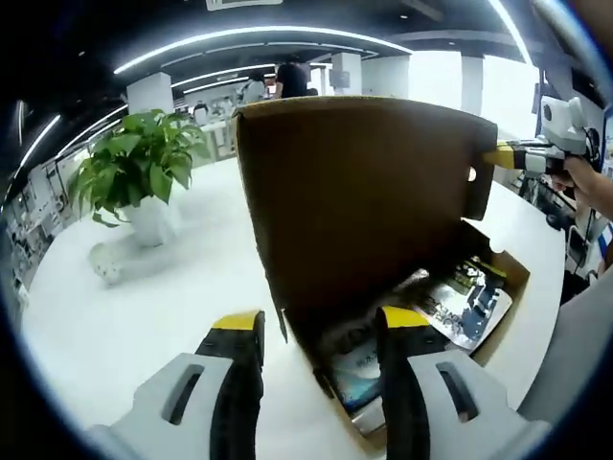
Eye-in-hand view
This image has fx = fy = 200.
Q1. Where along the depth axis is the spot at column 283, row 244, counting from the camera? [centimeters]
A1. approx. 13.7 centimeters

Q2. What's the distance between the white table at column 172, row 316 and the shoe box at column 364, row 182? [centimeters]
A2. approx. 33.0 centimeters

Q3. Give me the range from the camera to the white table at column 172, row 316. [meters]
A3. approx. 0.236 meters

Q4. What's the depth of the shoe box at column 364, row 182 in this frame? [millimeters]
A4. approx. 143 millimeters

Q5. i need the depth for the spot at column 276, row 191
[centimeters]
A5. approx. 11.6 centimeters

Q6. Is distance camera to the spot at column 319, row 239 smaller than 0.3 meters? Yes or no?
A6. yes

